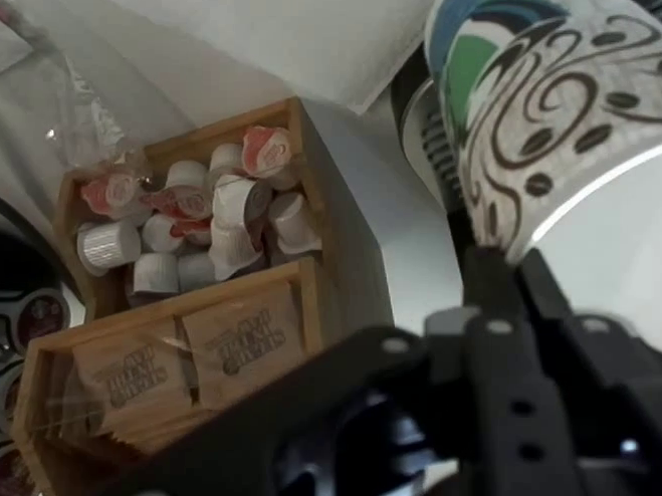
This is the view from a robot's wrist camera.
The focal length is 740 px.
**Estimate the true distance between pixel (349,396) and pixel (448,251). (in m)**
approximately 0.511 meters

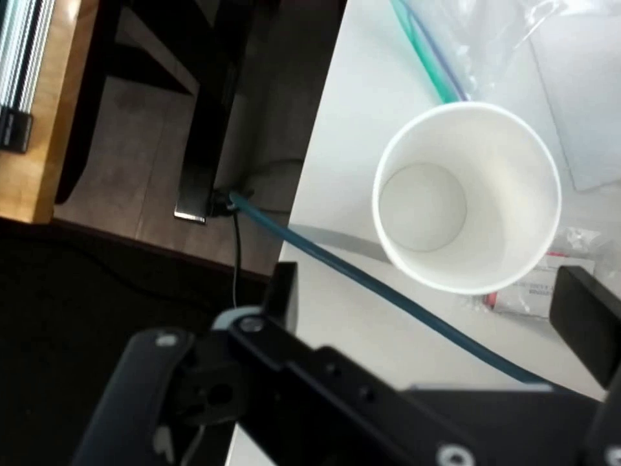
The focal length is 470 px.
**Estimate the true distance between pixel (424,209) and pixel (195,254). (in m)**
approximately 0.962 meters

